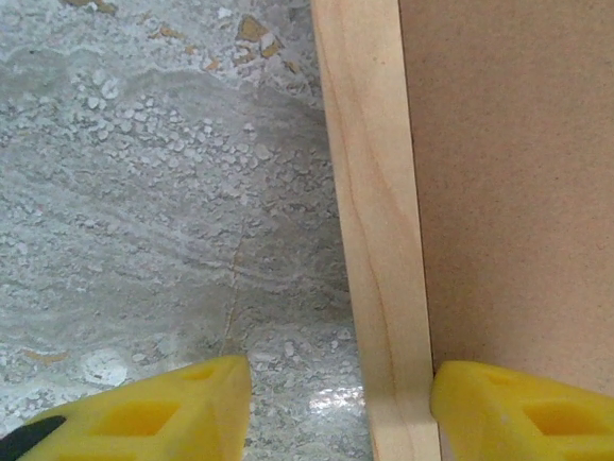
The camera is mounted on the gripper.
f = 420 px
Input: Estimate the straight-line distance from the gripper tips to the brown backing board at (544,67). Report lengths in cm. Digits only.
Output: 7.9
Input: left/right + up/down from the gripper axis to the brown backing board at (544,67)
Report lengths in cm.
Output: 4.0 to the right, then 6.3 up
